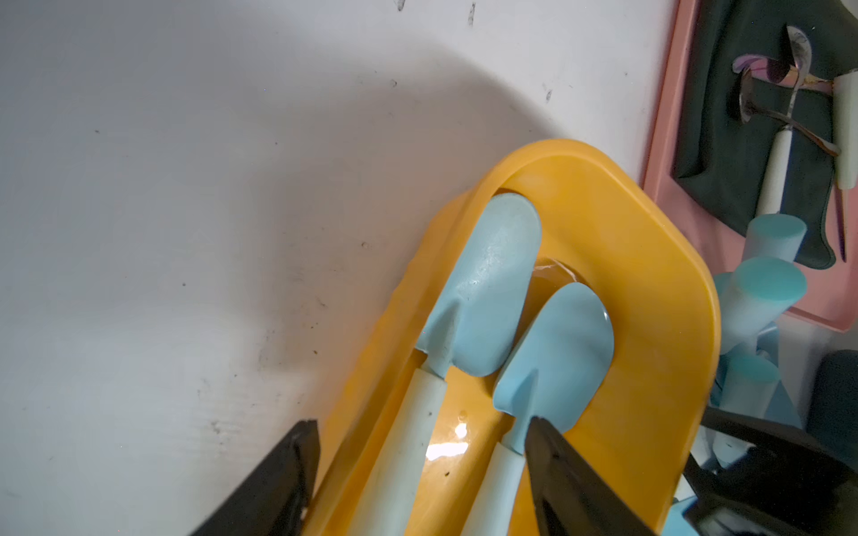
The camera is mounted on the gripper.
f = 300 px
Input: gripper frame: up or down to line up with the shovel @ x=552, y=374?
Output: Down.
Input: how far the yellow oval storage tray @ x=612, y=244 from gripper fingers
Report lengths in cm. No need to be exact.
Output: 13 cm.
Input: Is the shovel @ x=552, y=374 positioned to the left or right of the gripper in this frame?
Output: Right.
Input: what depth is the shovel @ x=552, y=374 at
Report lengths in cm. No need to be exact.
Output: 17 cm.
